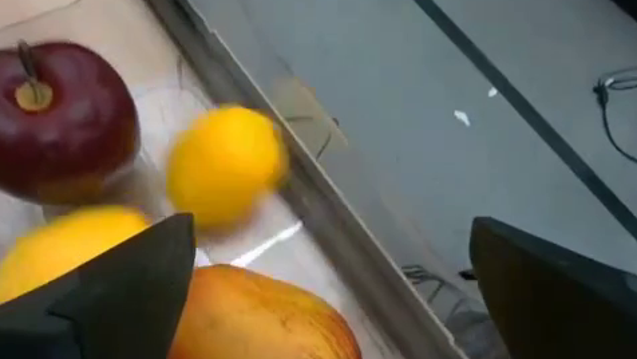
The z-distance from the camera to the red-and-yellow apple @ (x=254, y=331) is 15.6 cm.
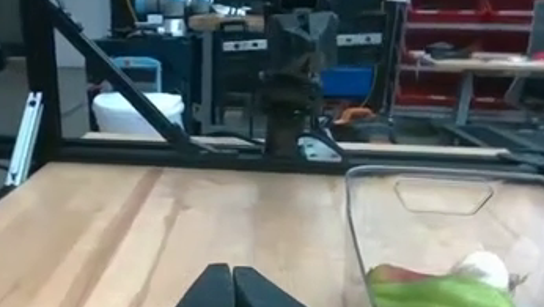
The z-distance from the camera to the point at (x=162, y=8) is 300.4 cm.
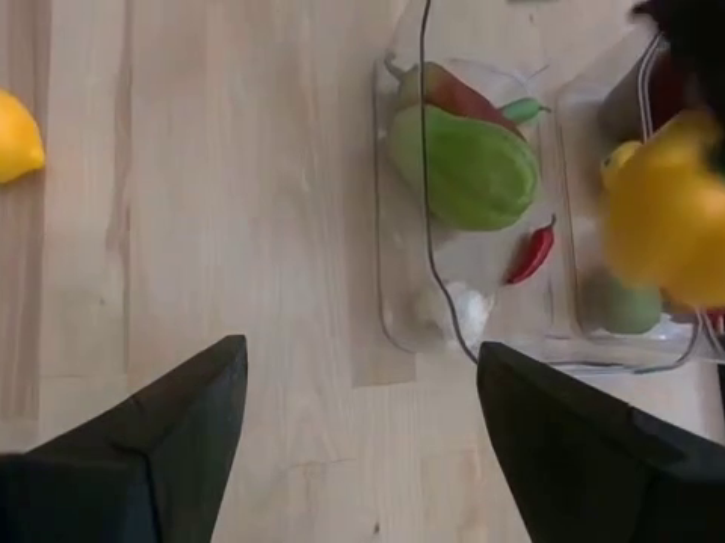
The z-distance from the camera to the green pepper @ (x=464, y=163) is 31.9 cm.
